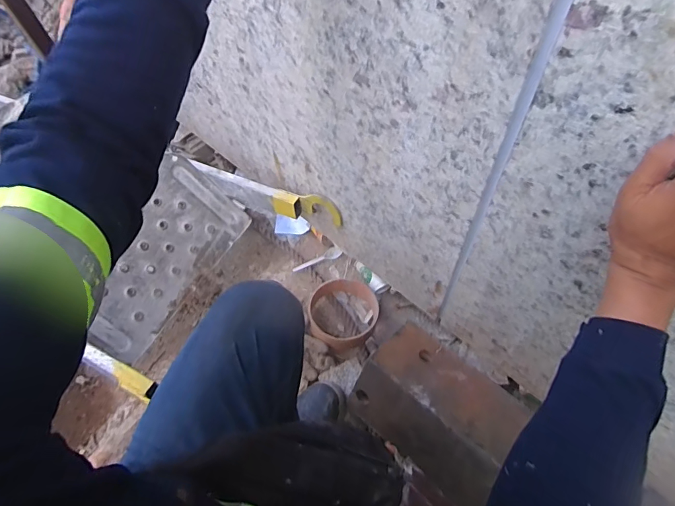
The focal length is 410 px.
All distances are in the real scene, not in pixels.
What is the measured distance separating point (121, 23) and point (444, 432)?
70.7 cm

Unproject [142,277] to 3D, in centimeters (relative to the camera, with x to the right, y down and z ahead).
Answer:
(-40.3, 5.1, 85.4)

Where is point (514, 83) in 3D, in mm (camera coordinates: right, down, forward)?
(167, -160, 389)

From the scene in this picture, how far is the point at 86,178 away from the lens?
26.9cm

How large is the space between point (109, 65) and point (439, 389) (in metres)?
0.683

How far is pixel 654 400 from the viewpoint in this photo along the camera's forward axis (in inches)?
13.22

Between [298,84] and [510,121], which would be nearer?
[510,121]

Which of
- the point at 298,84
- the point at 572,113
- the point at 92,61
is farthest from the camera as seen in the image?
the point at 298,84

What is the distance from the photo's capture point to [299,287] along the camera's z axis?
3.441 feet

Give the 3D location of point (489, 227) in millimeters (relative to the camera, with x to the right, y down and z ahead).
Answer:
(204, -34, 555)

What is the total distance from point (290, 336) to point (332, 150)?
0.335 m

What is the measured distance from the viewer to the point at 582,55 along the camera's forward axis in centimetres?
33.1

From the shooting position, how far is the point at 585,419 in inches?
13.12

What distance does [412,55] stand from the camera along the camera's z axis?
45.3 cm

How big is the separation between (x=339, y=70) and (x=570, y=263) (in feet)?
1.260

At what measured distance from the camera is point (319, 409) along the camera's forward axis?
808mm

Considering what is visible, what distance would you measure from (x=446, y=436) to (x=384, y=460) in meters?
0.309

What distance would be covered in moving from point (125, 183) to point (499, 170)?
1.262ft

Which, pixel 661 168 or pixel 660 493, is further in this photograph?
pixel 660 493

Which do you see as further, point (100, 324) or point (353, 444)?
point (100, 324)

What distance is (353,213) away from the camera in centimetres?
81.8

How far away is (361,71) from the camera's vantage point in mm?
527

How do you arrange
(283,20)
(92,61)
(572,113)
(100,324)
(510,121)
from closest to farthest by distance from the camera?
(92,61), (572,113), (510,121), (283,20), (100,324)
